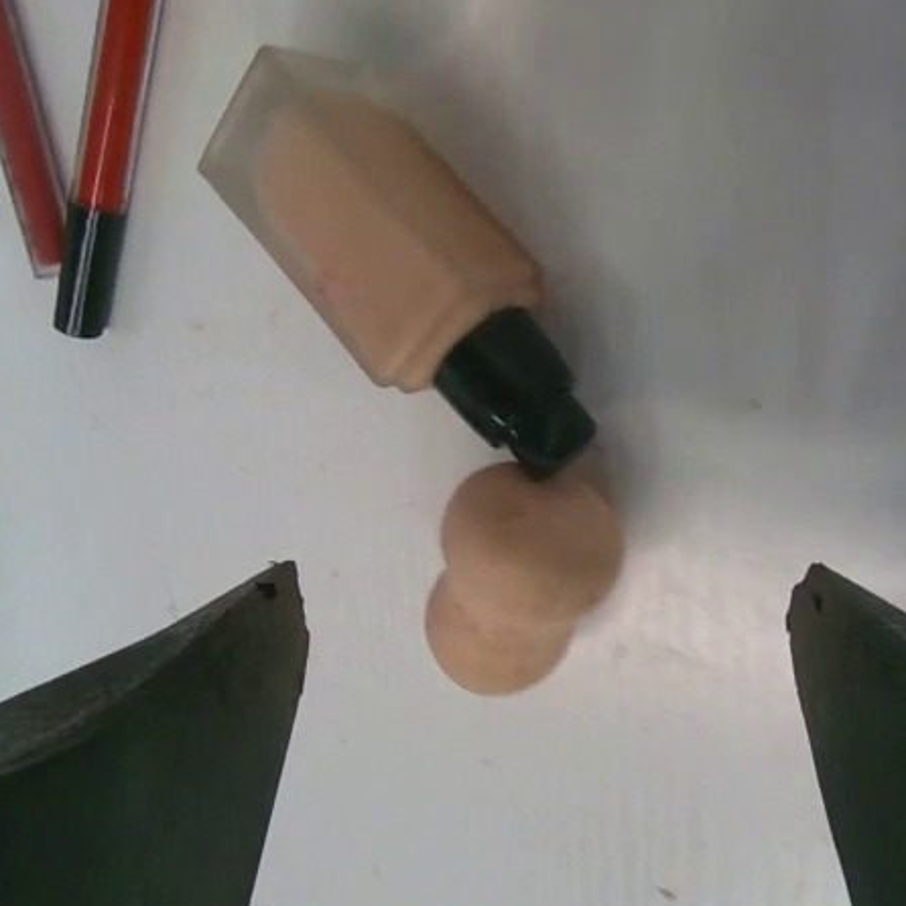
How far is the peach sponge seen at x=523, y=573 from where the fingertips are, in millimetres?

About 20 millimetres

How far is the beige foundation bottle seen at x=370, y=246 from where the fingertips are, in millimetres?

About 72 millimetres

